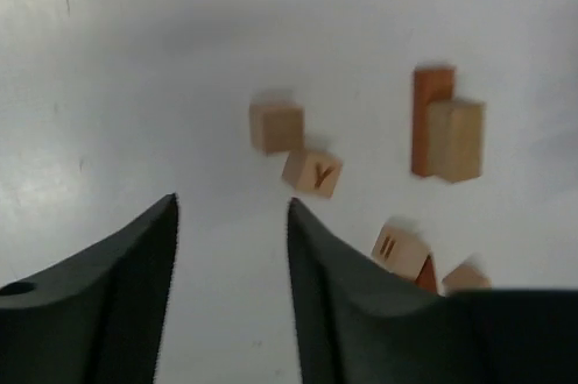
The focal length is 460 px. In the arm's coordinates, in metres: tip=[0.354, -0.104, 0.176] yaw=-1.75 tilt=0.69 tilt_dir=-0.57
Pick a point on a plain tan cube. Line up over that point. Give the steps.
Plain tan cube: pixel (310, 171)
Spot straight below the gripper: (166, 118)
Gap right in the image ≈ 0.095 m
Gap up in the image ≈ -0.038 m
Image right, in the arm's axes = (cos(yaw), sin(yaw)) = (cos(-1.75), sin(-1.75)) = (-0.178, -0.984)
Image up, in the arm's axes = (-sin(yaw), cos(yaw)) = (0.984, -0.178)
Move = gap right * image right + gap up * image up = 0.095 * (-0.178, -0.984) + (-0.038) * (0.984, -0.178) = (-0.054, -0.087) m
New position = tip + move = (0.354, -0.104) + (-0.054, -0.087) = (0.300, -0.191) m
Length of the move = sqrt((-0.054)^2 + (-0.087)^2) = 0.102 m
Lined up before the move (within 0.02 m)? 0.102 >= 0.02, so no
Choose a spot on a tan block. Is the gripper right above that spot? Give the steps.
Tan block: pixel (276, 123)
Spot straight below the gripper: (166, 118)
Gap right in the image ≈ 0.068 m
Gap up in the image ≈ -0.002 m
Image right, in the arm's axes = (cos(yaw), sin(yaw)) = (cos(-1.75), sin(-1.75)) = (-0.178, -0.984)
Image up, in the arm's axes = (-sin(yaw), cos(yaw)) = (0.984, -0.178)
Move = gap right * image right + gap up * image up = 0.068 * (-0.178, -0.984) + (-0.002) * (0.984, -0.178) = (-0.014, -0.067) m
New position = tip + move = (0.354, -0.104) + (-0.014, -0.067) = (0.340, -0.171) m
Length of the move = sqrt((-0.014)^2 + (-0.067)^2) = 0.068 m
Lined up (within 0.02 m)? 0.068 >= 0.02, so no
